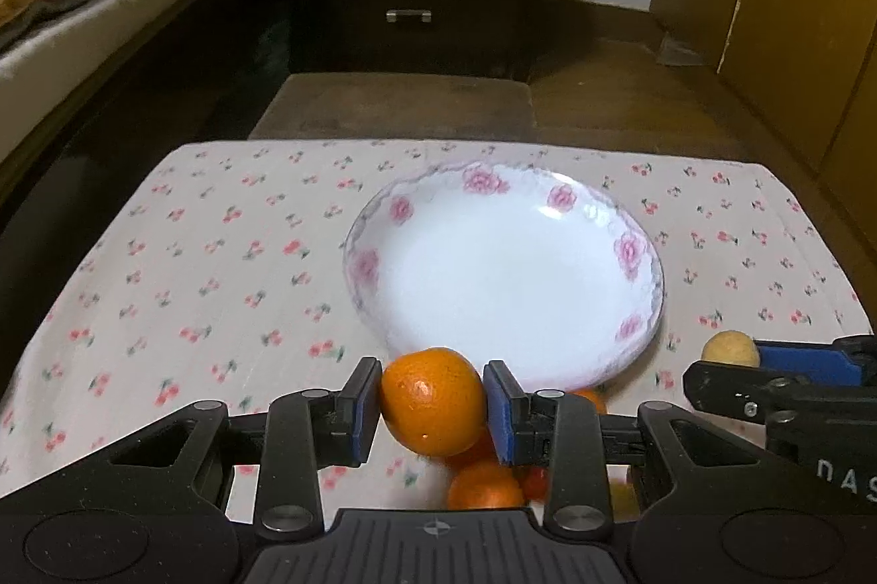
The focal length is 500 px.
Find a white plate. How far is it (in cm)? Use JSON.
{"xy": [520, 266], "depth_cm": 31.2}
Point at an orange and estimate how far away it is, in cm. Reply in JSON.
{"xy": [431, 397], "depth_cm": 13.5}
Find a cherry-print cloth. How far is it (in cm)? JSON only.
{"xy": [214, 290], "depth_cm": 29.2}
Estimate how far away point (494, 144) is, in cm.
41.5
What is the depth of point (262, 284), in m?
0.300
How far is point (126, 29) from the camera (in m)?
0.385
